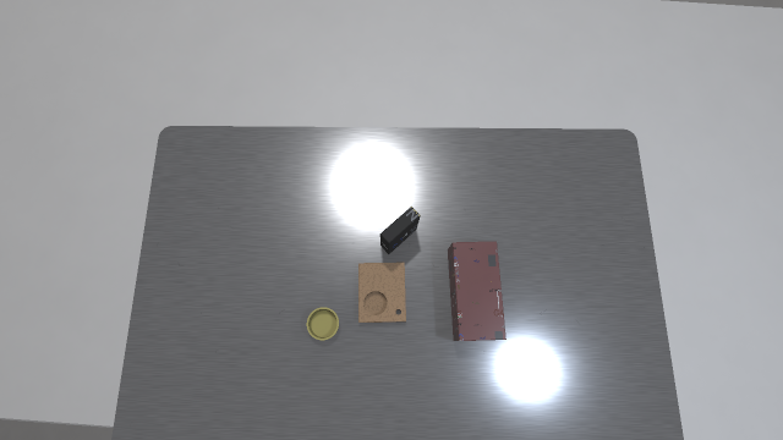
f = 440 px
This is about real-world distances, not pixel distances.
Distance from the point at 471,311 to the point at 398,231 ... 4.7 inches
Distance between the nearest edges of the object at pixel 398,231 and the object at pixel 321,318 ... 3.7 inches
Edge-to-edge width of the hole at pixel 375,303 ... 1.1 inches
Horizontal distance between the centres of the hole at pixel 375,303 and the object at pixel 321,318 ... 2.6 inches
